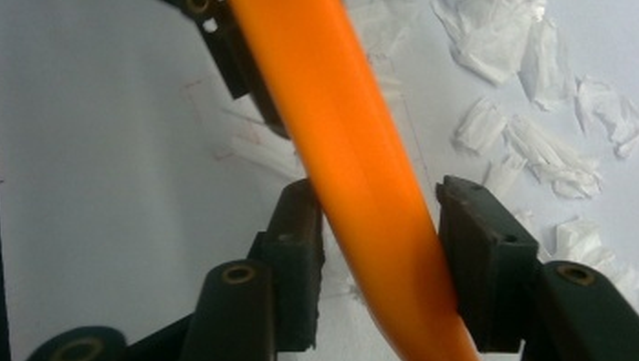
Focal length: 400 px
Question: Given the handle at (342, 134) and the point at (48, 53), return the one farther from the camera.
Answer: The point at (48, 53) is more distant.

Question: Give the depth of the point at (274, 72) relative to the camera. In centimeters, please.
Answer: 8.0 centimeters, roughly.

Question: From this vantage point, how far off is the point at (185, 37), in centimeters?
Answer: About 21.6 centimeters.

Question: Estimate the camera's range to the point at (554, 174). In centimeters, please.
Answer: The point at (554, 174) sits about 22.9 centimeters away.

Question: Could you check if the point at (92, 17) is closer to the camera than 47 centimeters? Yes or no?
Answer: yes

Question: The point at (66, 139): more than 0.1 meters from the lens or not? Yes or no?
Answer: yes

